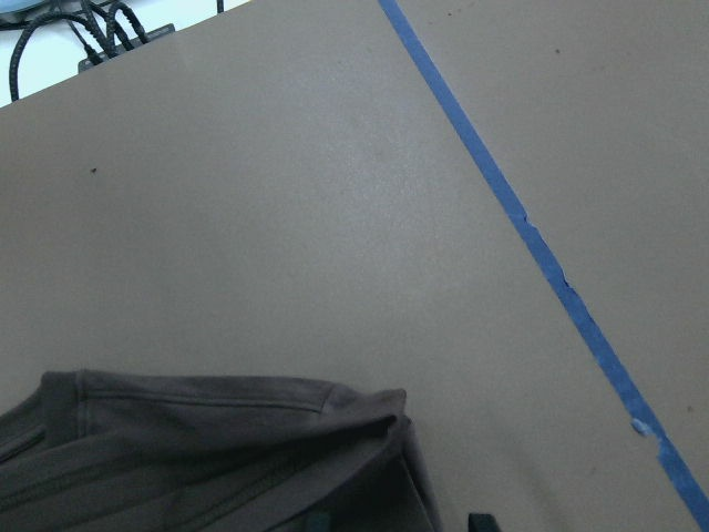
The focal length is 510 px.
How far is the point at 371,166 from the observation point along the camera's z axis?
0.996 feet

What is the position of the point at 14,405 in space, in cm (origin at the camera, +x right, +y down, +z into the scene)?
(-18.4, 7.6, 27.5)

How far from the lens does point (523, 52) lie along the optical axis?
32.1 centimetres

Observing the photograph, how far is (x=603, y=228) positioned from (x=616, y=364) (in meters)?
0.073

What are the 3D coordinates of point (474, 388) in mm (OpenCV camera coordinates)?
(59, 62, 255)

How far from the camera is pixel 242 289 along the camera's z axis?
28.5 centimetres

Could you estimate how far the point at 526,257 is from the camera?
276mm

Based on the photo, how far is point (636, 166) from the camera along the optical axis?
11.31 inches

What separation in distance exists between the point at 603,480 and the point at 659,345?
0.237 ft

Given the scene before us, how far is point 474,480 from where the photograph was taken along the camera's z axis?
9.50 inches

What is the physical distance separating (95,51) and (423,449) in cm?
39.7

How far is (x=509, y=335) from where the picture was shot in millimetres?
263

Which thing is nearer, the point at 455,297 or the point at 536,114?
the point at 455,297

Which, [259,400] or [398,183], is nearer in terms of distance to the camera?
[259,400]

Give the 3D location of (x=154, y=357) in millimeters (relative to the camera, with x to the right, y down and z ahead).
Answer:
(-109, 50, 277)

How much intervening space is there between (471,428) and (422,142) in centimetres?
16.4

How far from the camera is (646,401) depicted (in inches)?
9.67

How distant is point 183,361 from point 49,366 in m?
0.076

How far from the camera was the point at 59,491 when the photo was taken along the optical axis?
25.4cm

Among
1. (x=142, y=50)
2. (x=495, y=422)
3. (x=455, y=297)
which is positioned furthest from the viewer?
(x=142, y=50)

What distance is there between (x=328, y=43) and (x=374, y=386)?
223 millimetres

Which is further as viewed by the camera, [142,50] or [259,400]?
[142,50]

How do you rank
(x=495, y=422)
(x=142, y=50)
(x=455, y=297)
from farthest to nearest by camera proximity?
(x=142, y=50) → (x=455, y=297) → (x=495, y=422)
